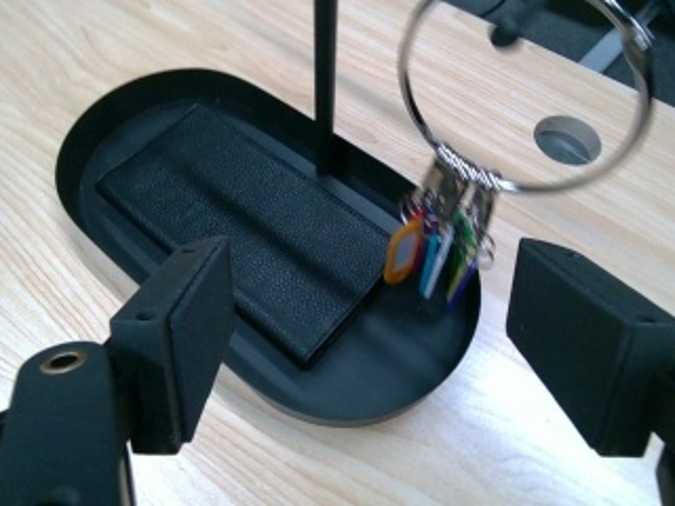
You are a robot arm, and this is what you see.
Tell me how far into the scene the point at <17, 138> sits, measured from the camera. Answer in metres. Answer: About 0.337 m.
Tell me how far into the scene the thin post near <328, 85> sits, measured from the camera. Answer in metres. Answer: About 0.257 m.
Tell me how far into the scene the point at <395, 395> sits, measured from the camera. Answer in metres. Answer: About 0.254 m.
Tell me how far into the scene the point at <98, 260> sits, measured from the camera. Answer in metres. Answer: About 0.293 m.
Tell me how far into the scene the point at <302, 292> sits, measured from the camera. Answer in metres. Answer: About 0.268 m.
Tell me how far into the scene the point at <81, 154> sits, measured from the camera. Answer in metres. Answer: About 0.319 m.
